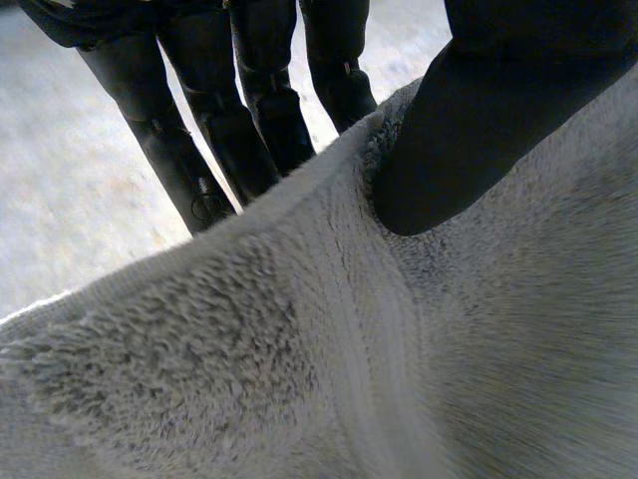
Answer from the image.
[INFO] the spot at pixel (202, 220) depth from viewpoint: 118 millimetres
